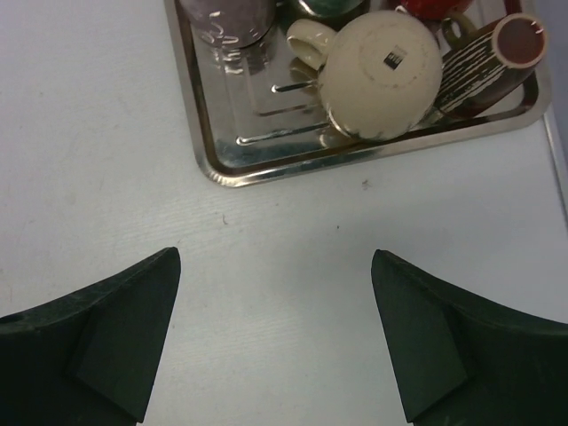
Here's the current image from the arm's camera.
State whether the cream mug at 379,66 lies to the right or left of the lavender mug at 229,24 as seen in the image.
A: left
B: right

B

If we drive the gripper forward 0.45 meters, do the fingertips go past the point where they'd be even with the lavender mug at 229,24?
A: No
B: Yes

B

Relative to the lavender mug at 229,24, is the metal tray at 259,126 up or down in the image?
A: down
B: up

A

